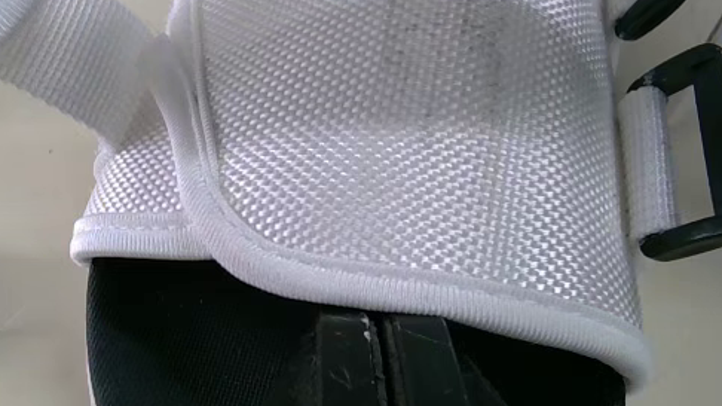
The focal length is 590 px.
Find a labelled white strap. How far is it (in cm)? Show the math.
Position in the image: (648, 167)
Edges: (641, 88), (655, 232)
Span in pixels = √((655 − 641)² + (232 − 88)²) = 145 px
Real span ≈ 2.9 cm
Depth = focal length × real span ÷ span in pixels = 590 × 2.9 ÷ 145 = 11.8 cm
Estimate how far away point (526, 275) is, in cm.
8.9
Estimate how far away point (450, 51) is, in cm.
10.1
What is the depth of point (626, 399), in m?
0.106
